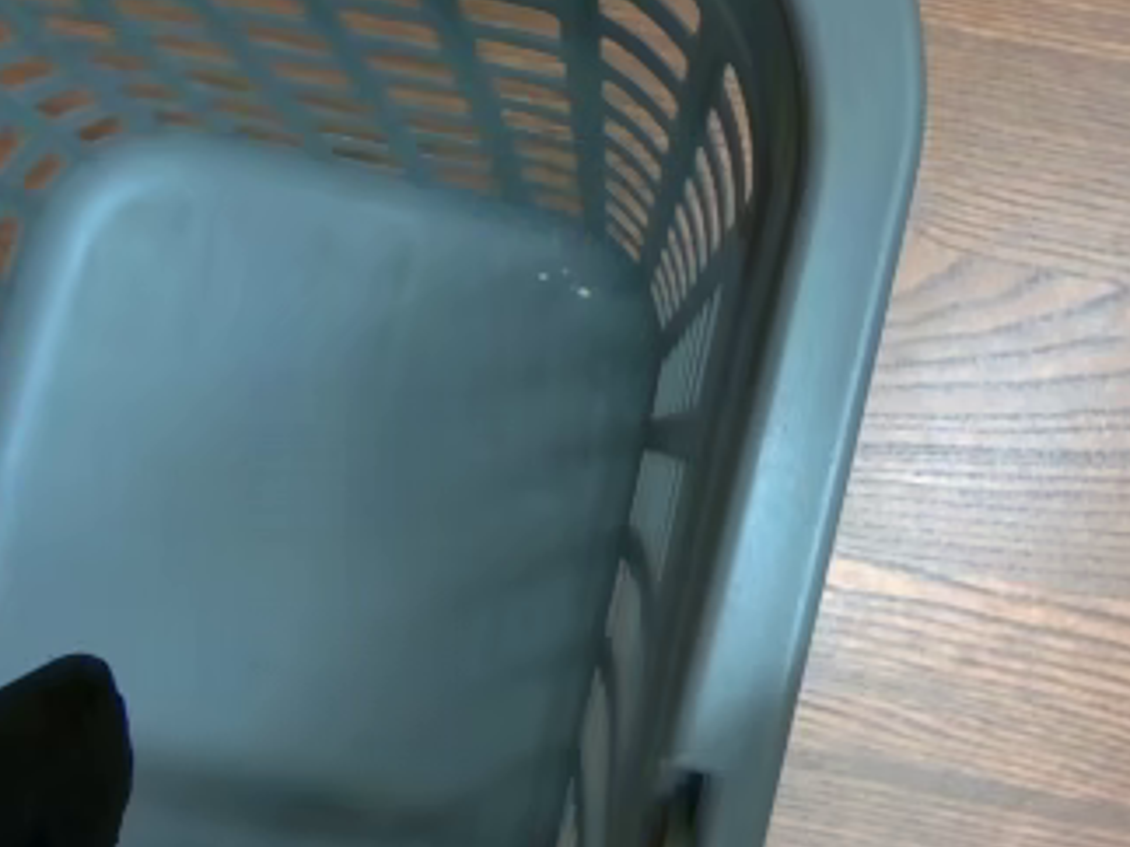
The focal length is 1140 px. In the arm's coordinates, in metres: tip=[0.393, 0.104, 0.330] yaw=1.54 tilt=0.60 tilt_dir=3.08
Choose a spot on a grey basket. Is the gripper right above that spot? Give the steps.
Grey basket: at (250, 71)
Spot straight below the gripper: (685, 643)
Offset right in the picture ≈ -0.129 m
Offset up in the picture ≈ 0.140 m
Picture right, in the arm's axes = (cos(yaw), sin(yaw)) = (cos(1.54), sin(1.54)) = (0.031, 1.000)
Picture up, in the arm's axes = (-sin(yaw), cos(yaw)) = (-1.000, 0.031)
Move = offset right · picture right + offset up · picture up = -0.129 · (0.031, 1.000) + 0.140 · (-1.000, 0.031) = (-0.144, -0.125) m
Target = tip + move = (0.393, 0.104) + (-0.144, -0.125) = (0.249, -0.021) m
Distance to move = √((-0.144)² + (-0.125)²) = 0.191 m
Lined up (within 0.02 m)? 0.191 ≥ 0.02, so no
